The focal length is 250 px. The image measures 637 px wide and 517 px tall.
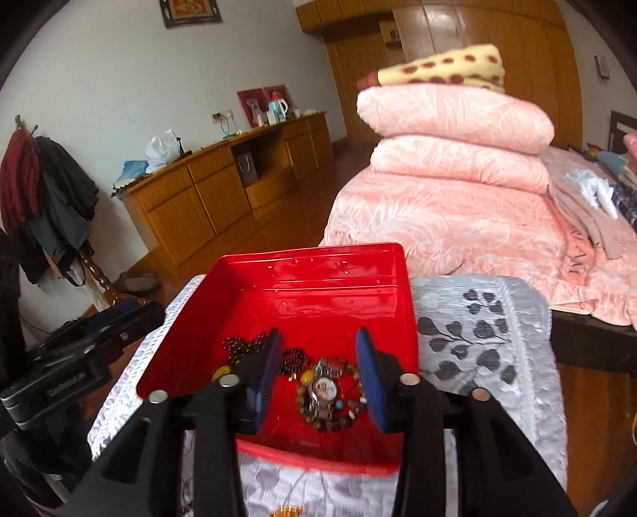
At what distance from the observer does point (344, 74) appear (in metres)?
2.91

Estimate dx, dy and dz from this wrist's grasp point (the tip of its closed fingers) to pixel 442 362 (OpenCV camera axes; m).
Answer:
(0.121, 0.054, 0.078)

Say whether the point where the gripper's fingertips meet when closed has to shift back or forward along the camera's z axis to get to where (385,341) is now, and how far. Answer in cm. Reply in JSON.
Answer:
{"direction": "forward", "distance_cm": 11.8}

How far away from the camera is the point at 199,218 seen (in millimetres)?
1467

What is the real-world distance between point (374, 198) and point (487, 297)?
1.560ft

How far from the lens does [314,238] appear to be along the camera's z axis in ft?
4.70

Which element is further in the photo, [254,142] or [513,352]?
[254,142]

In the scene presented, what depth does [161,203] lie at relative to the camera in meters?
1.22

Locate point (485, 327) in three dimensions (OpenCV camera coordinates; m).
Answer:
(0.185, 0.063, 0.220)

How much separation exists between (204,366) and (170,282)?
4.627 feet

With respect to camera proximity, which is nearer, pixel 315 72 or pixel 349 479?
pixel 349 479

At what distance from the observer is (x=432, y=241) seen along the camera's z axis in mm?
573

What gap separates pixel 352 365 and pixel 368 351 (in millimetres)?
143

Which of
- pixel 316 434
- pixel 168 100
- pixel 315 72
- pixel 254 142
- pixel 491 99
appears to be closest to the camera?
pixel 316 434

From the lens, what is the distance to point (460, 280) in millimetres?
282

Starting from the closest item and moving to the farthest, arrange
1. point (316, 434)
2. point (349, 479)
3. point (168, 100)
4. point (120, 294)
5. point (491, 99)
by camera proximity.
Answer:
1. point (349, 479)
2. point (316, 434)
3. point (491, 99)
4. point (120, 294)
5. point (168, 100)

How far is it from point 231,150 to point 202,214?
1.800ft

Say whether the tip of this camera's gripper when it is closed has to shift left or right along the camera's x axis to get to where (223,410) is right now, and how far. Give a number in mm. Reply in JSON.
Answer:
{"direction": "left", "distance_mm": 30}

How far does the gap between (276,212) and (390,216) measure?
1.34 metres

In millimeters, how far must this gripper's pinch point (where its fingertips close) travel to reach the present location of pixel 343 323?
154

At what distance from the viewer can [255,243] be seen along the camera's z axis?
59.46 inches

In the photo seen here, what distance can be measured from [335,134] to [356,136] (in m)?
0.42

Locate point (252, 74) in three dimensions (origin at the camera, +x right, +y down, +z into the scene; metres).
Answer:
(-0.705, -2.105, 1.915)

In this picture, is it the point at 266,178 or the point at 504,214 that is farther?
the point at 266,178

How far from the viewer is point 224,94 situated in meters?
1.76

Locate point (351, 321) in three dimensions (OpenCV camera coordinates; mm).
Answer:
(38, 58, 280)

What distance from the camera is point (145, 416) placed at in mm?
53
